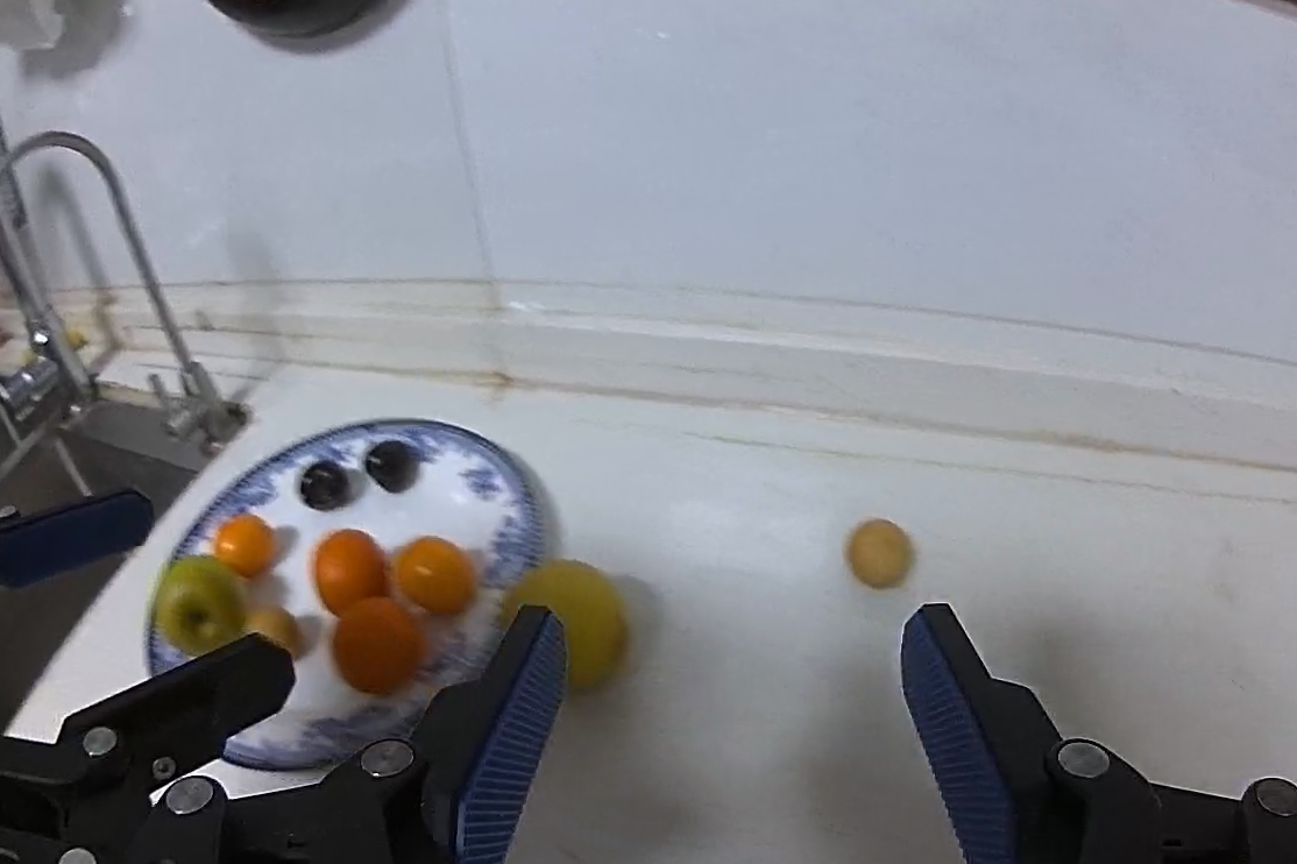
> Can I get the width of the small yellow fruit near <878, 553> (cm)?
3 centimeters
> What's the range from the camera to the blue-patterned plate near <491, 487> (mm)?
340 millimeters
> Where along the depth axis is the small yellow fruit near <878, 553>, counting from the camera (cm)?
29 centimeters
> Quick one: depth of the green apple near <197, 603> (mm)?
245 millimeters
